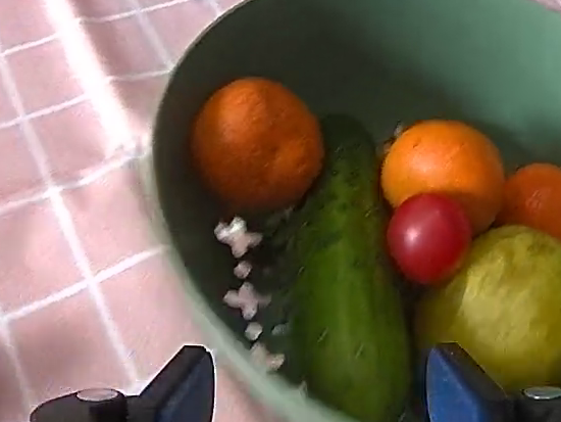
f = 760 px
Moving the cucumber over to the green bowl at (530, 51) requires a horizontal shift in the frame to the right.
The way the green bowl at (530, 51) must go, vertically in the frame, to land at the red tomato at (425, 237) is down.
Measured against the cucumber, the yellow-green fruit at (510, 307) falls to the right in the image.
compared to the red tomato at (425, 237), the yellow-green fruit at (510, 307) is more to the right in this shot.
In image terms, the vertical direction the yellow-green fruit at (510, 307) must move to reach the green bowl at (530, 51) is up.
